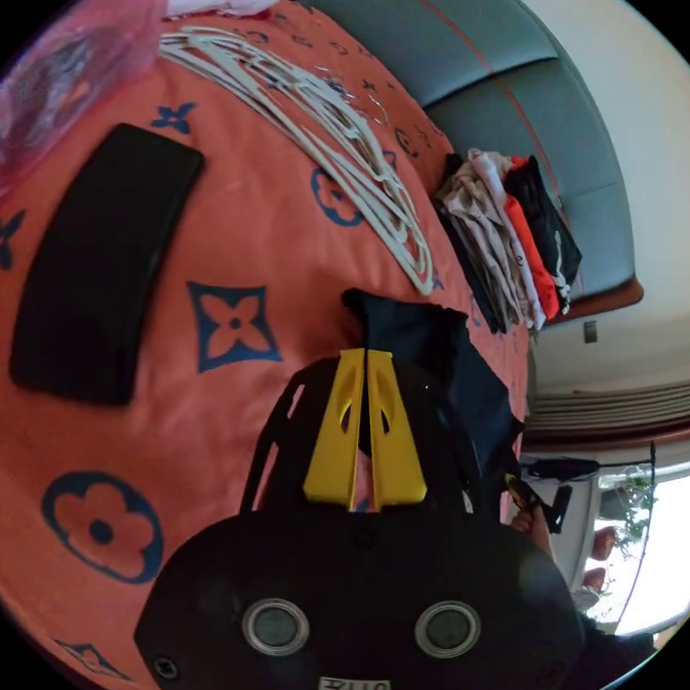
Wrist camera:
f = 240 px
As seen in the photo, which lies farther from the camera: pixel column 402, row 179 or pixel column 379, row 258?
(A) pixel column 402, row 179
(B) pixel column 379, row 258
(A)
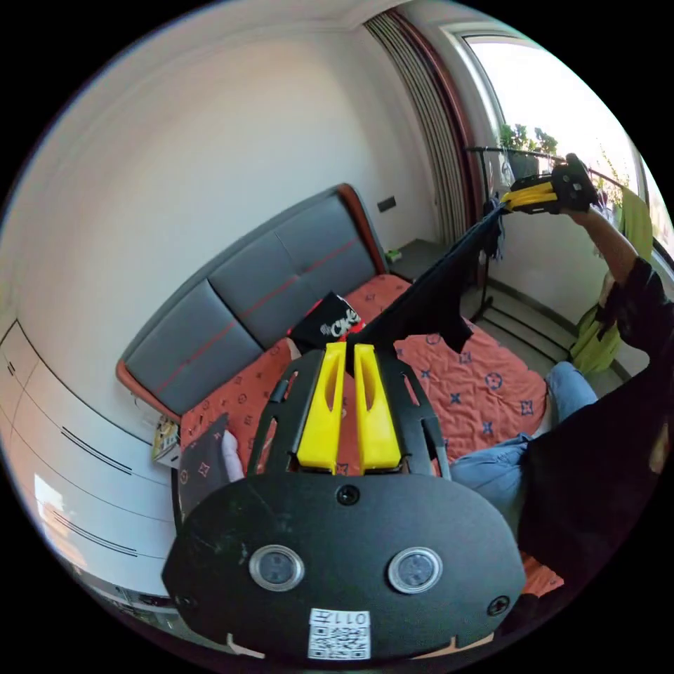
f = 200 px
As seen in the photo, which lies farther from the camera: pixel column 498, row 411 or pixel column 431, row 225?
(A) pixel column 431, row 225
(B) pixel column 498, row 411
(A)
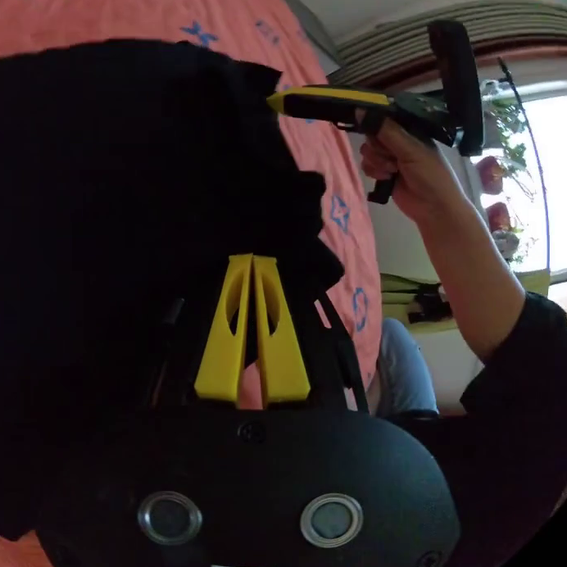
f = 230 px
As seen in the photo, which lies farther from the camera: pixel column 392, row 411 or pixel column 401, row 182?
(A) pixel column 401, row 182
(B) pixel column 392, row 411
(B)
